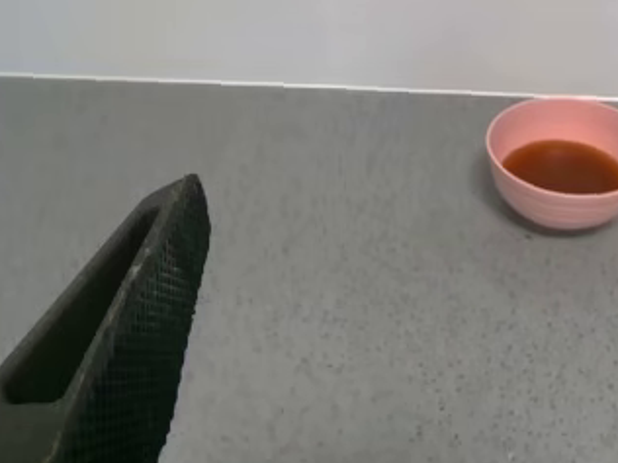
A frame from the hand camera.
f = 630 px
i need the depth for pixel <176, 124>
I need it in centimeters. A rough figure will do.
roughly 77 centimeters
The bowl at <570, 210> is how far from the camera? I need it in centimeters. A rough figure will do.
roughly 50 centimeters
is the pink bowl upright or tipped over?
It's upright.
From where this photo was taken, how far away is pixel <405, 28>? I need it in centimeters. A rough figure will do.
roughly 71 centimeters
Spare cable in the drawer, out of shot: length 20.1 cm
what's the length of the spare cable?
20.1 cm
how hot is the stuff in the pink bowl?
Can't tell its temperature from a photo.
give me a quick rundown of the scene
A grey speckled surface runs back to a pale wall or panel. A pink bowl holding reddish-brown liquid sits at the right edge, and a dark textured gripper finger comes in at the lower left.
